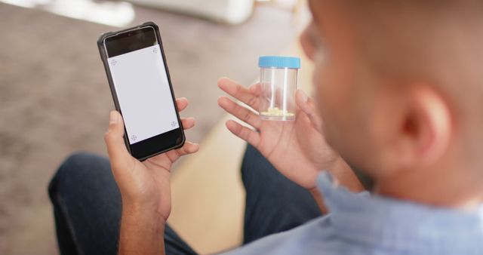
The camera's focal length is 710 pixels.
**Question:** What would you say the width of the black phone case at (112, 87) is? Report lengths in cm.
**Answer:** 7.0

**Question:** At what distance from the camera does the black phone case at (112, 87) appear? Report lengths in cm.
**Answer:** 81.9

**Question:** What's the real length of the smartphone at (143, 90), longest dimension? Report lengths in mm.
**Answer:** 151

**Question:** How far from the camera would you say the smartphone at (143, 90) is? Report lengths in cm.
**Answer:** 83.6

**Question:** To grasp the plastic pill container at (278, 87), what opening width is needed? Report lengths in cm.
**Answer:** 4.6

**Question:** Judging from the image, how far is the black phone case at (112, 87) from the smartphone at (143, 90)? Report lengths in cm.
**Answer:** 3.7

